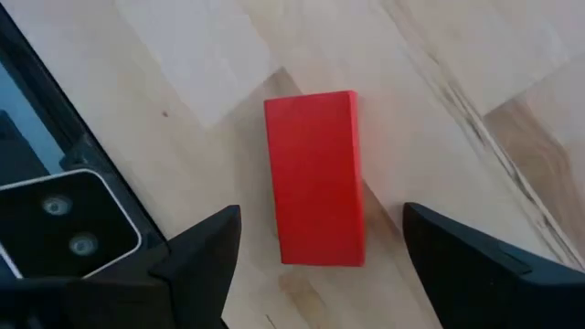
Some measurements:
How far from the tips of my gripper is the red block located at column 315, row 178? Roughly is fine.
2 cm.

